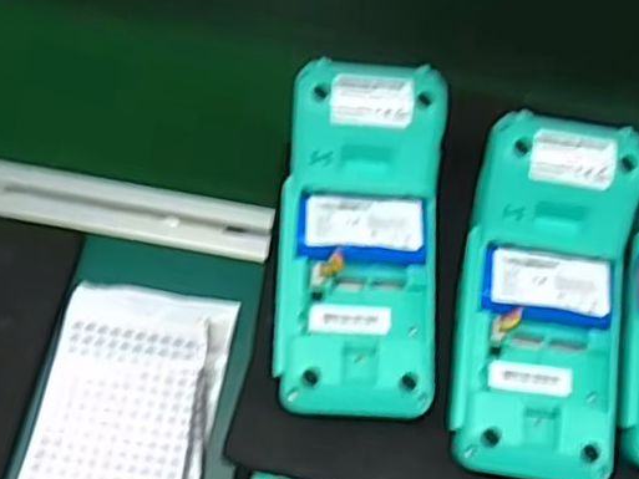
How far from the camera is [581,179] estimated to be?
1.278ft

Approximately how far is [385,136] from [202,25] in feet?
3.38

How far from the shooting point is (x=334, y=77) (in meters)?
0.40

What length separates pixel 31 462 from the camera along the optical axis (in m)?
0.52

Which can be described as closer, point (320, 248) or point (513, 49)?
point (320, 248)

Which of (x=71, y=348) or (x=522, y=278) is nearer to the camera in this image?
(x=522, y=278)

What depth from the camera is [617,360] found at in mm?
389

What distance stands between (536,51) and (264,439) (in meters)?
0.68

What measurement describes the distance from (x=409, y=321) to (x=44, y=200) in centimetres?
32.6

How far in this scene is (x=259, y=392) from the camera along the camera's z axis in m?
0.39

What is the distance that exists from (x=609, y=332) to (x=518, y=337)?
4.5 cm

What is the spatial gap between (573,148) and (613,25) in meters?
0.56

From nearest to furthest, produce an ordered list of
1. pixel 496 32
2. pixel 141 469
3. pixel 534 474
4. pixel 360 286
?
pixel 534 474
pixel 360 286
pixel 141 469
pixel 496 32

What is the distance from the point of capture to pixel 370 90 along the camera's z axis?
0.40 m

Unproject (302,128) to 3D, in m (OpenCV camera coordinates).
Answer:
(-0.008, -0.055, 0.404)

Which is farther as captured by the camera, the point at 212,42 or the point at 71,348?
the point at 212,42

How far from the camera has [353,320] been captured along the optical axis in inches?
15.96

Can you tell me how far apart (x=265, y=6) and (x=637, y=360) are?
109.4cm

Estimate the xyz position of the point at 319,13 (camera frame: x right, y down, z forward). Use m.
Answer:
(0.001, -0.380, 1.354)

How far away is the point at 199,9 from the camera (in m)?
1.35

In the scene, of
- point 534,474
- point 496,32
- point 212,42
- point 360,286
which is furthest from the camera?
point 212,42

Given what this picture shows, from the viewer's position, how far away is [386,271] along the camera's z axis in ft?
1.37

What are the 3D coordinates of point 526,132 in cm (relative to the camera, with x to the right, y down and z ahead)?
(10.2, -5.3, 39.1)
